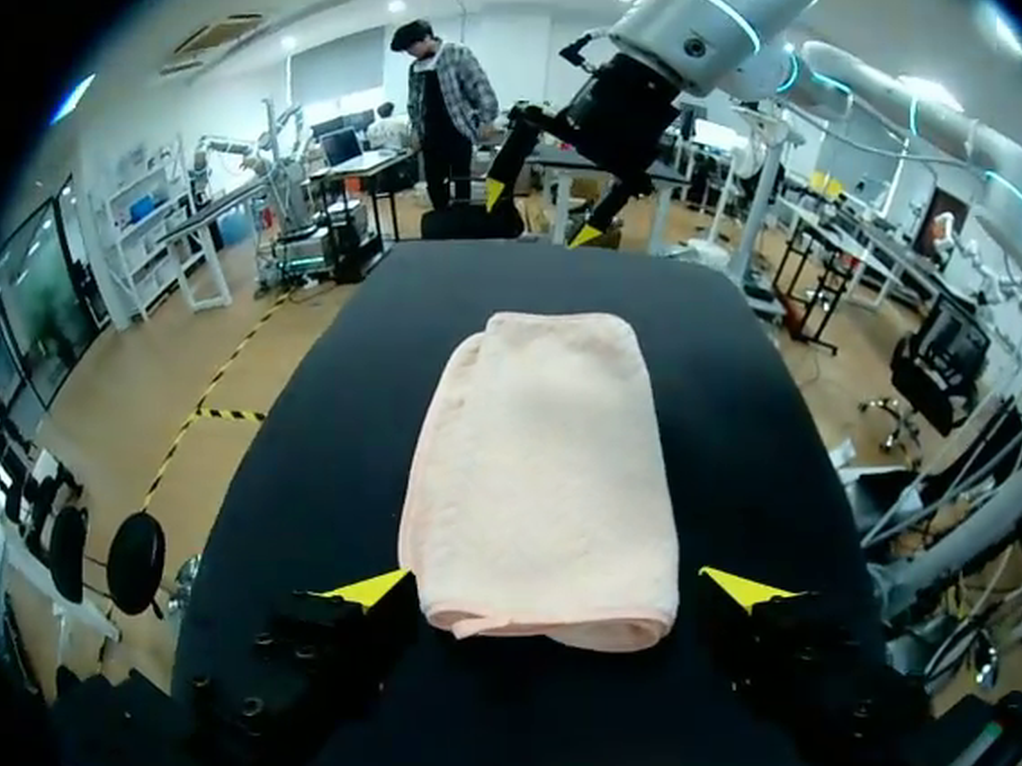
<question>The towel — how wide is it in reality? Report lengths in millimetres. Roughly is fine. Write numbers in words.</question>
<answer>Two hundred fifteen millimetres</answer>
